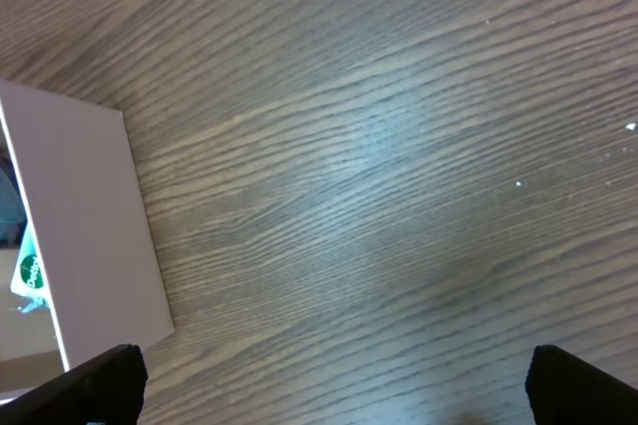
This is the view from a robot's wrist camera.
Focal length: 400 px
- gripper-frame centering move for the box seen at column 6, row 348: 296 mm left / 186 mm down
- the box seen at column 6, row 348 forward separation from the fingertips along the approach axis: 208 mm
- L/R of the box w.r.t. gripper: left
